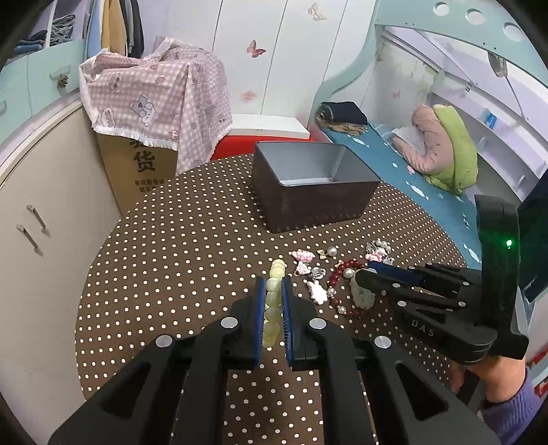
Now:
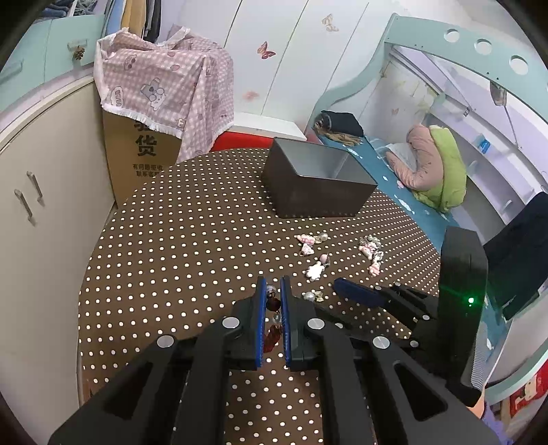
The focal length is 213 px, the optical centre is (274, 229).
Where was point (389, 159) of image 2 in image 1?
[396, 144]
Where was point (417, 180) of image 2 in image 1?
[428, 163]
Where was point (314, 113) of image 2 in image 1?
[315, 105]
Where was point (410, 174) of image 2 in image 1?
[420, 157]
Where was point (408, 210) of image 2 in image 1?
[421, 196]
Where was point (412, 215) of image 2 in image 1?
[426, 203]
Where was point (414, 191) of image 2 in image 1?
[426, 175]
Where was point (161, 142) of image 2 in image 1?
[158, 156]
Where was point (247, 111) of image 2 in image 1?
[246, 112]
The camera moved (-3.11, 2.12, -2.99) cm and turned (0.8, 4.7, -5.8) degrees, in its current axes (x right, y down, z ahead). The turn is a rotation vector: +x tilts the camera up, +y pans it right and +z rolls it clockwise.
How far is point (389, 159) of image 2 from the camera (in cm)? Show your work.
Match in image 1: (396, 144)
Lens distortion: too large to triangulate
Depth ≈ 145.0 cm
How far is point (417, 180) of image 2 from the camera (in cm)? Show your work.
Match in image 1: (428, 163)
Lens distortion: too large to triangulate
Depth ≈ 122.6 cm
